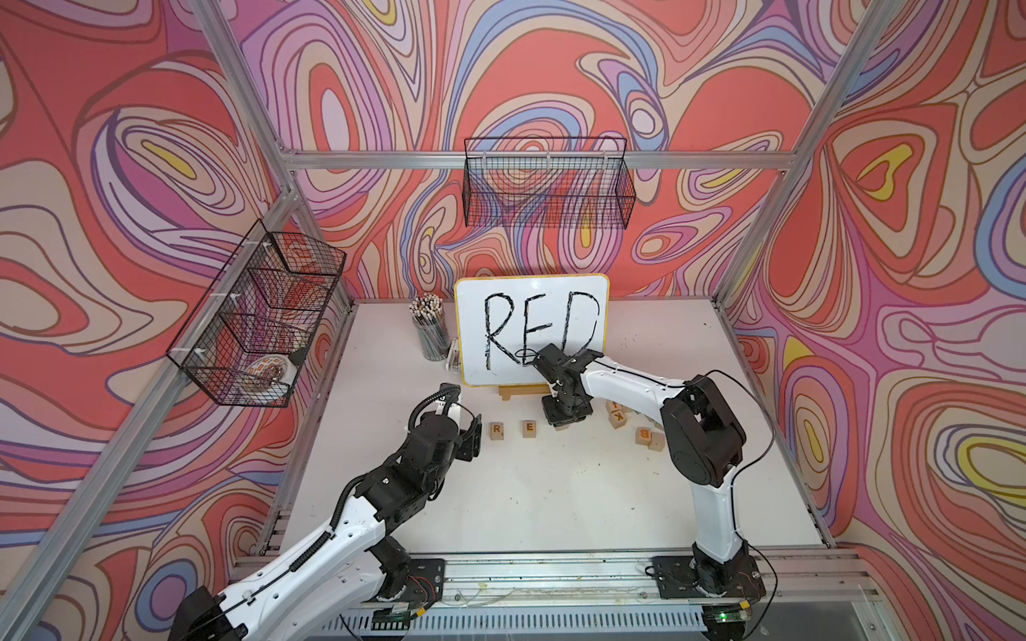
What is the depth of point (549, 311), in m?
0.89
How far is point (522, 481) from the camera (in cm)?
87.1
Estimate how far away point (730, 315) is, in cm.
123.2
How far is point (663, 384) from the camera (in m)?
0.57
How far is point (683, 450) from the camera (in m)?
0.53
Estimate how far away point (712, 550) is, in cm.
63.5
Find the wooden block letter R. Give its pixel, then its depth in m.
(497, 431), 0.918 m
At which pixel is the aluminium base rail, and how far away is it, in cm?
(413, 595), 72.9 cm
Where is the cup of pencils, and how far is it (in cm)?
(427, 312), 94.7 cm
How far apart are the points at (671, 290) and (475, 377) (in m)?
0.71
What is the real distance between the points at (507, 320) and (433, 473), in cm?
40.6
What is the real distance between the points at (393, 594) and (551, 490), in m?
0.36
